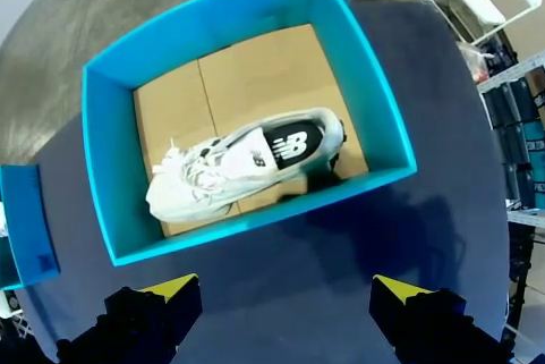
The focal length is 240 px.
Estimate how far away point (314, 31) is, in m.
0.349
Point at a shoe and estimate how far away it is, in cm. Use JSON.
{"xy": [196, 183], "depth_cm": 27.6}
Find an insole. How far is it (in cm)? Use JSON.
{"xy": [295, 141], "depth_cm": 31.3}
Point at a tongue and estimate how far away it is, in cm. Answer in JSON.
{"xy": [249, 157], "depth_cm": 26.2}
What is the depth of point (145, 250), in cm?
24.0
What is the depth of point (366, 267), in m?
0.365
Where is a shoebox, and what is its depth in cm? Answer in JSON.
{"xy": [198, 35], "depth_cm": 29.6}
